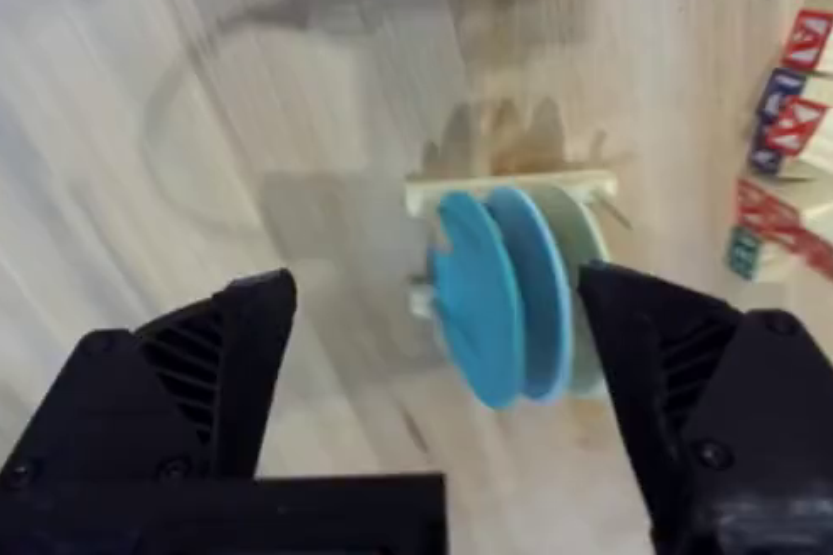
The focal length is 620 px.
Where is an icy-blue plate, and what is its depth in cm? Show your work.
Pixel: (534, 291)
Edge pixels: (516, 190), (558, 393)
Size in pixels = sqrt((558 - 516)^2 + (393 - 190)^2) = 207 px
Physical size ≈ 9.8 cm
Depth = focal length * physical size / size in pixels = 620 * 9.8 / 207 = 29.4 cm
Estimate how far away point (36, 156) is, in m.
0.330
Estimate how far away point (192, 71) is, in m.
0.323
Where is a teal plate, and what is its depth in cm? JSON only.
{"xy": [476, 298], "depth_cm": 32.0}
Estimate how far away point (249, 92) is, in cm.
33.1
